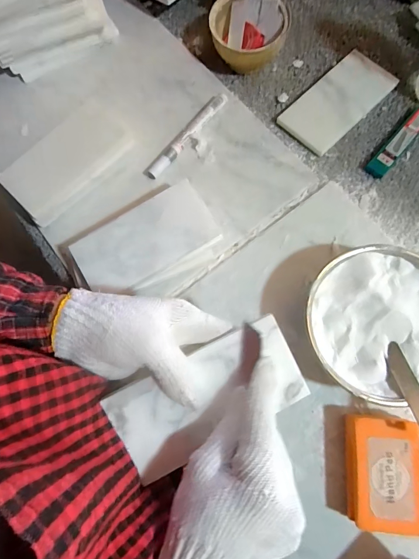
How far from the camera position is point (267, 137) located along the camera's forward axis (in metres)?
0.455

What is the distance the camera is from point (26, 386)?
200 mm

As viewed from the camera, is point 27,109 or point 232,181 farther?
point 27,109

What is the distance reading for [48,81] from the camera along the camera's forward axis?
0.487 metres

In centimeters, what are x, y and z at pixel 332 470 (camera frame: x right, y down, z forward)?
(12.2, 18.9, 34.9)

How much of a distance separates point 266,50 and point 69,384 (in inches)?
17.30

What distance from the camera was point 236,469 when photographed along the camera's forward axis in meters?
0.224

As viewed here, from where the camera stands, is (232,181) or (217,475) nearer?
(217,475)

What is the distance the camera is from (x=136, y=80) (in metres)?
0.476

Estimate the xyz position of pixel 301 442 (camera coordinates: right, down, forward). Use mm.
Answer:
(92, 164, 354)

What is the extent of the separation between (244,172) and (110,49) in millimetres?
267

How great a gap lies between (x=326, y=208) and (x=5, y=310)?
349mm

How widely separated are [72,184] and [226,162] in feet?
0.608

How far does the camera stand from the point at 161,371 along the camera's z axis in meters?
0.249

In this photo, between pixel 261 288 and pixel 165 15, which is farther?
pixel 165 15

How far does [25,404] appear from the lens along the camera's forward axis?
0.198m

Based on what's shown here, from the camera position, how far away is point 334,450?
0.353 m

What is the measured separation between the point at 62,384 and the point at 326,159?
39.5 centimetres

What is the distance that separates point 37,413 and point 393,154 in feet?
1.505

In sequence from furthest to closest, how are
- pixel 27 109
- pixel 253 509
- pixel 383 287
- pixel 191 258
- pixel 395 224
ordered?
pixel 27 109 → pixel 395 224 → pixel 191 258 → pixel 383 287 → pixel 253 509

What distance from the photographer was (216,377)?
27.5 centimetres

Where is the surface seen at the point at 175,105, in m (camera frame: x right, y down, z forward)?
(-0.044, -0.225, 0.457)

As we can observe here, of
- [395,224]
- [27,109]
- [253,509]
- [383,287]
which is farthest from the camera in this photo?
[27,109]
